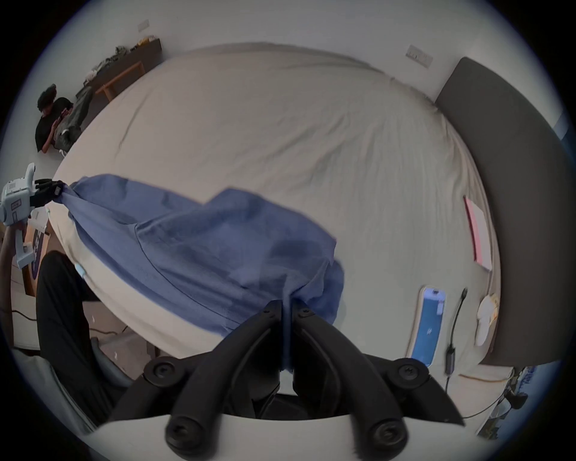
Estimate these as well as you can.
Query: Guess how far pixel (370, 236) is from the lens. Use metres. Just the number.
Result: 0.254
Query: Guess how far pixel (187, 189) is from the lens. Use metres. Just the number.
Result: 0.254
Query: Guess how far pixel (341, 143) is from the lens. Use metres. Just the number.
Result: 0.319
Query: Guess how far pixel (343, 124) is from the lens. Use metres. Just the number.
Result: 0.346
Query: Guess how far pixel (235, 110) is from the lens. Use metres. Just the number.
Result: 0.335
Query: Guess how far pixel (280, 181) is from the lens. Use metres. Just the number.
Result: 0.272
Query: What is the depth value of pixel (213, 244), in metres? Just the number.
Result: 0.223
